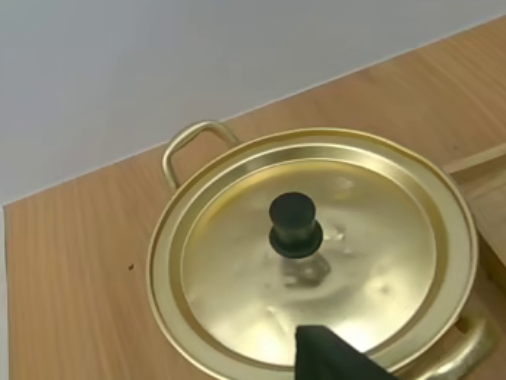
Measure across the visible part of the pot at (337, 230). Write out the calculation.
True size ≈ 16.6 cm
Opposite edges: (149, 253), (474, 273)
Size in the image = √((474 - 149)² + (273 - 253)²) = 326 px
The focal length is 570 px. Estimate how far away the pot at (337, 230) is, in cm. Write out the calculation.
Distance from the camera = focal length × true size / size in the image = 570 × 16.6 / 326 = 29.0 cm
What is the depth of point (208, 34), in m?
0.424
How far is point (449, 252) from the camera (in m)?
0.272
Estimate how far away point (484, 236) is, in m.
0.326
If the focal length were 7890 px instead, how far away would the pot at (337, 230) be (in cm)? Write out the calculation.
Distance from the camera = focal length × true size / size in the image = 7890 × 16.6 / 326 = 401.8 cm
